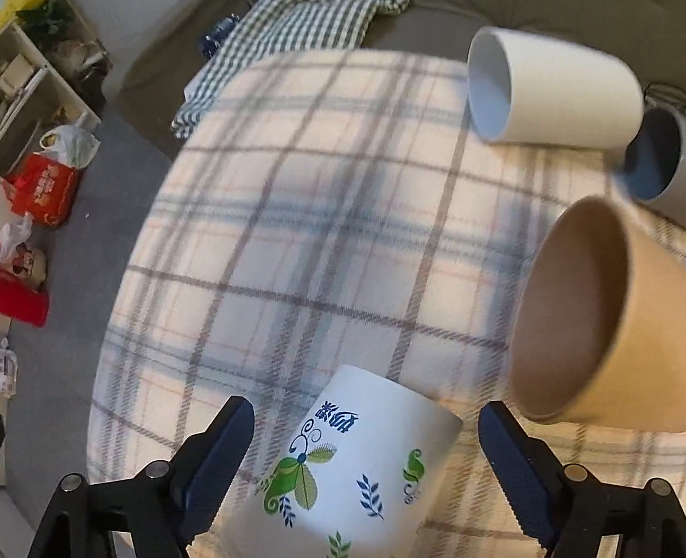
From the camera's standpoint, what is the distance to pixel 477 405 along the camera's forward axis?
0.455 feet

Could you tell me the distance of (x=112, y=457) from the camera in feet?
0.50

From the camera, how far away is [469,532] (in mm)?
118

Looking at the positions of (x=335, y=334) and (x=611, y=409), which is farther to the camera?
(x=335, y=334)

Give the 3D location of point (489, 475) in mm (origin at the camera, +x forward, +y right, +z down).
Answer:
(126, 68, 91)

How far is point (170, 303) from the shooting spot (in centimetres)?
17.8

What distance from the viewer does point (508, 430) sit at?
0.08 metres

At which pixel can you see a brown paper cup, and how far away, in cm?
(623, 327), 6.5 cm

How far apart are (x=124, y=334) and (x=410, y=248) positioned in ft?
0.59

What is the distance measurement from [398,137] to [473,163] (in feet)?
0.16

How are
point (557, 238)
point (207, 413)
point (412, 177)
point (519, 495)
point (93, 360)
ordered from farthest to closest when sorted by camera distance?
point (93, 360), point (412, 177), point (207, 413), point (557, 238), point (519, 495)

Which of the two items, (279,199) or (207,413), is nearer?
(207,413)

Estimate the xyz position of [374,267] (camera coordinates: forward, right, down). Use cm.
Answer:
(16.7, 1.6, -0.6)

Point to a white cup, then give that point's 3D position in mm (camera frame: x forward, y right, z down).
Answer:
[551, 93], at (129, 104, -100)

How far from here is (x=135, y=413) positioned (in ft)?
0.53

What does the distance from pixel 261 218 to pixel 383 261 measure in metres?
0.07

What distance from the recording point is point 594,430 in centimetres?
12.3

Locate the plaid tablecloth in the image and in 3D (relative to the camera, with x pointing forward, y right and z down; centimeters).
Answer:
[313,250], at (17.5, -1.5, -1.5)

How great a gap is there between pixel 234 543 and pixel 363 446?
0.05 meters

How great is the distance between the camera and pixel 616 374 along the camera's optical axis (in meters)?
0.07
